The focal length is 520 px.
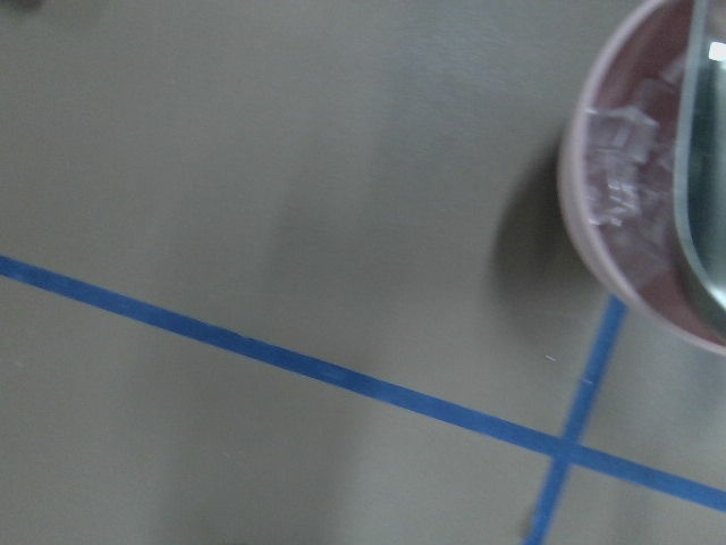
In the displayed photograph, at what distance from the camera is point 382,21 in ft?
0.87

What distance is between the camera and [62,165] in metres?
0.27

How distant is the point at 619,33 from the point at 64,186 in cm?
26.0

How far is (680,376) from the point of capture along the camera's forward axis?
0.26m

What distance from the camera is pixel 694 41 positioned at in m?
0.18

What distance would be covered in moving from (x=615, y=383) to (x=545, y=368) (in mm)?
35

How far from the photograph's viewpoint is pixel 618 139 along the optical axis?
216 millimetres

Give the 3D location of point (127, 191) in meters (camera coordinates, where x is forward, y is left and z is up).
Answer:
(0.265, 0.120, 0.040)

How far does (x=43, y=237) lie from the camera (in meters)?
0.27

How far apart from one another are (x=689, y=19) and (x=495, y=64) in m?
0.09

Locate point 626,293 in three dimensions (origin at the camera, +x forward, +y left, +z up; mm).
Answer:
(189, -95, -8)

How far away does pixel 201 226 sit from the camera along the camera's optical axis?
264 mm

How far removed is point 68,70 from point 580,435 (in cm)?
31.6

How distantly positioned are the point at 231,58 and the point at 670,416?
283 millimetres

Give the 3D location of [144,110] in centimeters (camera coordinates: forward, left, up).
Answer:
(26.5, 11.1, 8.1)

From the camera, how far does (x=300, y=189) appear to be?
26.3 cm

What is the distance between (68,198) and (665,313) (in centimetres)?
27.5

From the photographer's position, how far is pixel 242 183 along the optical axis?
264 millimetres
